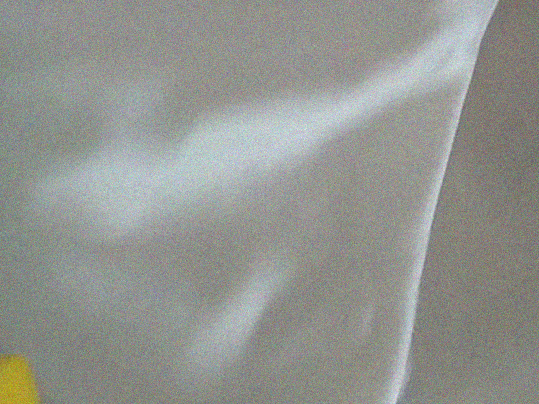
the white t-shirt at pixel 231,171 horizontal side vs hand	left
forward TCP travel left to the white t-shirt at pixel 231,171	9 cm
